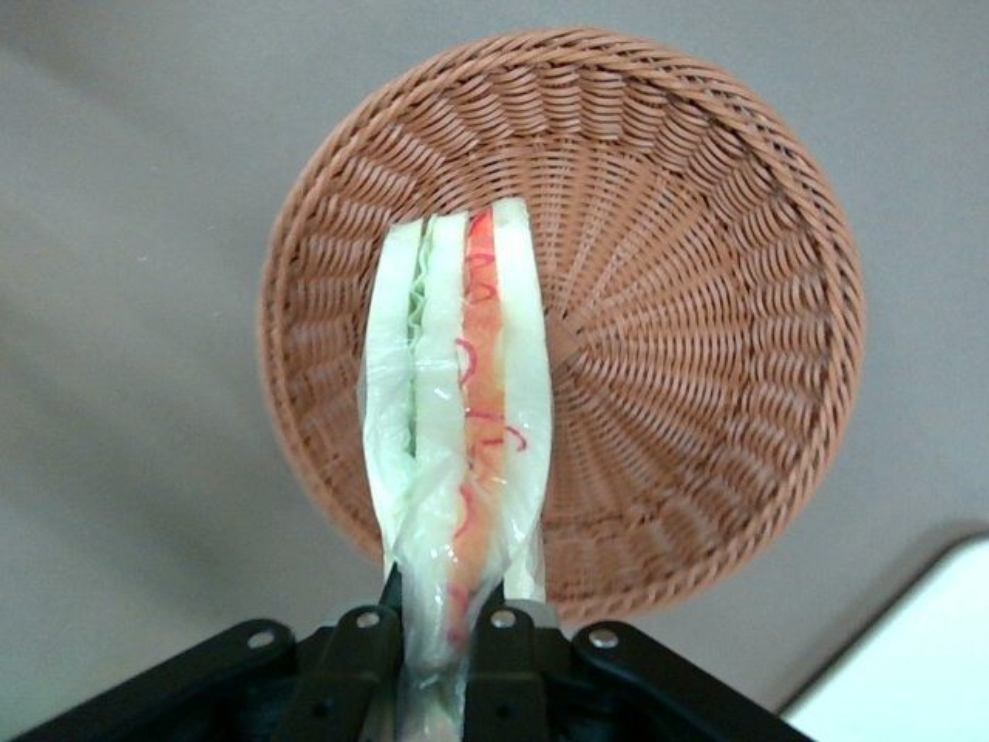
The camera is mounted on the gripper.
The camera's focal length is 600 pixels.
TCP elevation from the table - 8 in.
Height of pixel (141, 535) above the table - 0 in.
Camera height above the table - 14 in.
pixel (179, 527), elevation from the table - 0 in.
